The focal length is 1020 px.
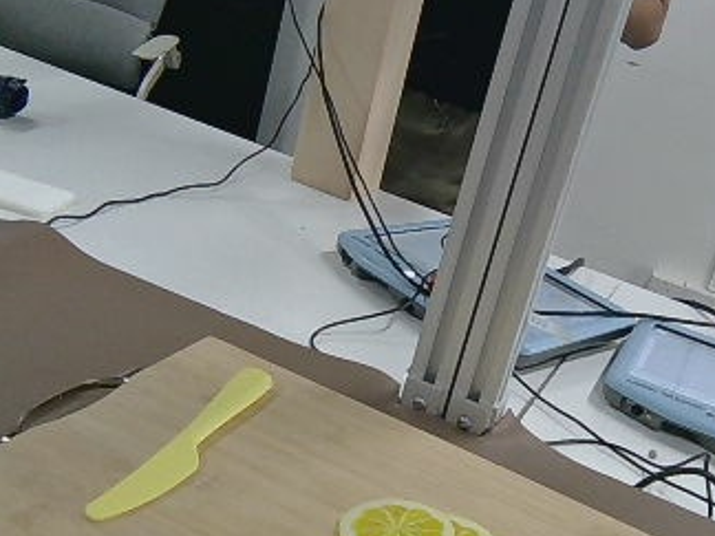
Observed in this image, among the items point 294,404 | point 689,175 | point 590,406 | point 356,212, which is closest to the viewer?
point 294,404

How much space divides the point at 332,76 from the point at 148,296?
65.8 centimetres

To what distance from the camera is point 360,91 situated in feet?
4.380

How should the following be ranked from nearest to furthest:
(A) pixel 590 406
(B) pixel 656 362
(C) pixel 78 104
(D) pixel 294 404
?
(D) pixel 294 404, (A) pixel 590 406, (B) pixel 656 362, (C) pixel 78 104

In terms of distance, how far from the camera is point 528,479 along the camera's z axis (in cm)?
62.3

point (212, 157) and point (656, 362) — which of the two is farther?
point (212, 157)

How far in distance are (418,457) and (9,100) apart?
94.8 centimetres

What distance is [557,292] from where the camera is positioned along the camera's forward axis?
1154mm

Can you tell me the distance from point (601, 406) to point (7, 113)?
852mm

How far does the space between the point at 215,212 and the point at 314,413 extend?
2.107ft

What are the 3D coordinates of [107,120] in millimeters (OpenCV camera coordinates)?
(-342, -203, 1459)

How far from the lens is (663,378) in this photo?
1004mm

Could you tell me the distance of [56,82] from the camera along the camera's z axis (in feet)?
5.149

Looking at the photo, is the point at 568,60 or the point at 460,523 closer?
the point at 460,523

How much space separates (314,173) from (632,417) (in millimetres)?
599

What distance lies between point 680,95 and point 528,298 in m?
1.953

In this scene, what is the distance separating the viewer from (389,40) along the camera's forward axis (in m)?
1.311

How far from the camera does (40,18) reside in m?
2.651

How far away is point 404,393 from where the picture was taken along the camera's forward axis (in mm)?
673

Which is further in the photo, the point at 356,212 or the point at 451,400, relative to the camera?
the point at 356,212

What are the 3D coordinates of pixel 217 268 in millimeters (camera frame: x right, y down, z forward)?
(-145, 0, 1085)

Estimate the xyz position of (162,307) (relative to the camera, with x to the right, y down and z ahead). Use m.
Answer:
(-0.138, 0.029, 0.745)

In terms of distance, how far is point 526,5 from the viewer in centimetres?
57.2
